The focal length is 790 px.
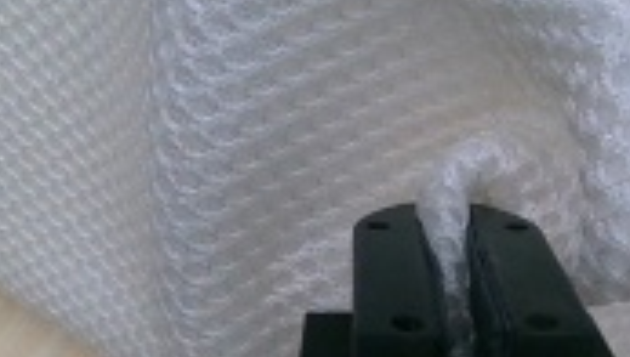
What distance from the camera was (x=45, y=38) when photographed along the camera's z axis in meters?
0.16

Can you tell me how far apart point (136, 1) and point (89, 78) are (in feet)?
0.09

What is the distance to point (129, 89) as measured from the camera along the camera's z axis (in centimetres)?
14.5

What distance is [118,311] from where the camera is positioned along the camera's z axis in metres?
0.17

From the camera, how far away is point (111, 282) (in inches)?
6.65

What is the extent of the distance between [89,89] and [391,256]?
0.272ft

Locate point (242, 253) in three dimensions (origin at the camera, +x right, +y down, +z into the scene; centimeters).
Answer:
(-1.2, 1.2, 13.0)

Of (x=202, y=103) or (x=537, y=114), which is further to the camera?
(x=202, y=103)

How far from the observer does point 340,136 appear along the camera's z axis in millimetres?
118

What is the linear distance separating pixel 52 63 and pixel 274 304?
0.07 m

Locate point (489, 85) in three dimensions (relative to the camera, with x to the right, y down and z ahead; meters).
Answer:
(0.024, -0.013, 0.110)

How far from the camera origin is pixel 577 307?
0.08 m

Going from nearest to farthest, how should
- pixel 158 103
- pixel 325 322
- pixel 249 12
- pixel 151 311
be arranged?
pixel 325 322
pixel 249 12
pixel 158 103
pixel 151 311

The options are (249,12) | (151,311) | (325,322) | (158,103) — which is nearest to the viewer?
(325,322)

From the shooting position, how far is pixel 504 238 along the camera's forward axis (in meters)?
0.10

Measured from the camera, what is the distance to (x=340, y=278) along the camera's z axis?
12.5 cm

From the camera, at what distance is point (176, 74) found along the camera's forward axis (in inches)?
5.27

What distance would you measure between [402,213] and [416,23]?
0.085ft

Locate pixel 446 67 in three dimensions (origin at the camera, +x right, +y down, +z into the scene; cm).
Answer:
(1.8, -1.5, 11.1)

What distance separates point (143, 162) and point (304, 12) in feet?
0.14

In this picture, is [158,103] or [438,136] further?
[158,103]

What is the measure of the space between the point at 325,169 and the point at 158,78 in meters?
0.04
